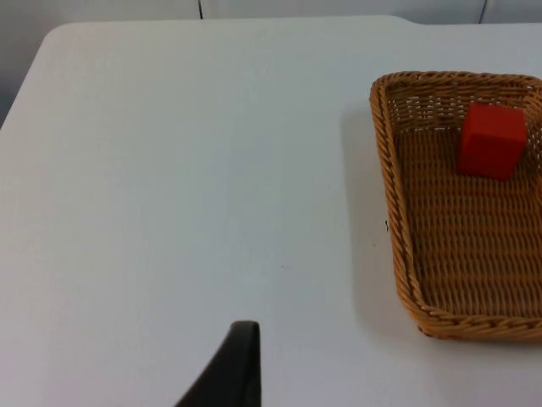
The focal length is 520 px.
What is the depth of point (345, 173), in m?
0.540
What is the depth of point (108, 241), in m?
0.487
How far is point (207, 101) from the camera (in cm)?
61.9
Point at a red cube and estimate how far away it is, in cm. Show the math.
Position in the image: (494, 136)
Edge pixels: (487, 176), (498, 106)
Apparent size = √((498 − 487)² + (176 − 106)²) = 71 px
True size ≈ 6.7 cm
Depth = focal length × true size ÷ apparent size = 520 × 6.7 ÷ 71 = 49.1 cm
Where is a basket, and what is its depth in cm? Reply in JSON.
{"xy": [466, 233], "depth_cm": 46.7}
